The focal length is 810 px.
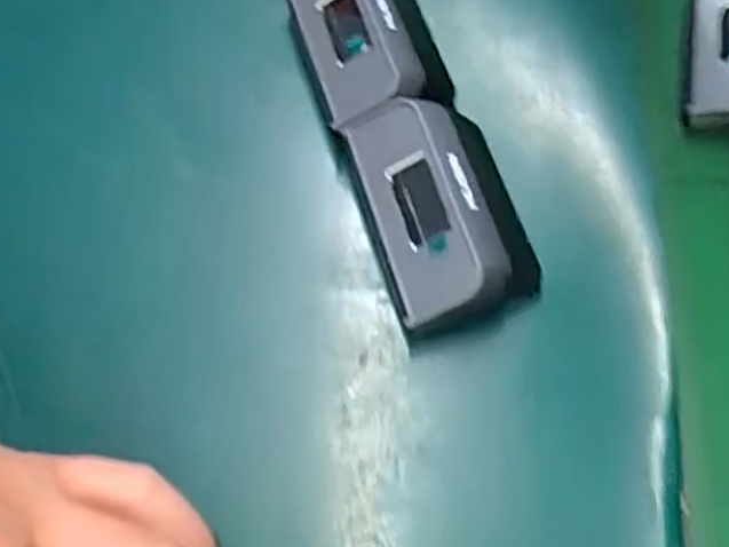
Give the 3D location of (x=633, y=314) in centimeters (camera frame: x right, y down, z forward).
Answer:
(8.8, 1.3, 25.9)

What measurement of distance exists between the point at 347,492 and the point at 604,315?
98 millimetres

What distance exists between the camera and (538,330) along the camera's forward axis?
26.4 centimetres

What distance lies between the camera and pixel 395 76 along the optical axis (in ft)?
0.89

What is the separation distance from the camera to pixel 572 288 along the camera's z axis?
0.27m

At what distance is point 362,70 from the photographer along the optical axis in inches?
11.05

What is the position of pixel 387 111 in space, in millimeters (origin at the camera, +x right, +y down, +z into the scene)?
(8, -55, 270)

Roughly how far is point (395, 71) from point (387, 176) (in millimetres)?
37

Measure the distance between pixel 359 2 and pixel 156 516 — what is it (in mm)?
183

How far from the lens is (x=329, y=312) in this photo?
271mm

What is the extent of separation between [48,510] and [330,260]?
112 millimetres

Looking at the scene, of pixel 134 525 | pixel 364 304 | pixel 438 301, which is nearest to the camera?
pixel 134 525

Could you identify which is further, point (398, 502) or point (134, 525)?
point (398, 502)

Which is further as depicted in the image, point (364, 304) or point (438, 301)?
point (364, 304)

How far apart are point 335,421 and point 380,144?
91 mm

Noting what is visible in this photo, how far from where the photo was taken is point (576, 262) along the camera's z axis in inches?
10.66

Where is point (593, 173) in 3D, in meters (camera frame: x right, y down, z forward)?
(0.082, -0.036, 0.282)

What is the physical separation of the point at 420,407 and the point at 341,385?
0.085 ft

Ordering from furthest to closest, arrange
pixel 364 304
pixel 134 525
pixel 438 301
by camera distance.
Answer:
pixel 364 304, pixel 438 301, pixel 134 525

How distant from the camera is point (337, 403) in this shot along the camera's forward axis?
0.850ft

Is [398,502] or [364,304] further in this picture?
[364,304]

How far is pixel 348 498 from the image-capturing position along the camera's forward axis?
248 mm

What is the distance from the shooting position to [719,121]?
0.28m
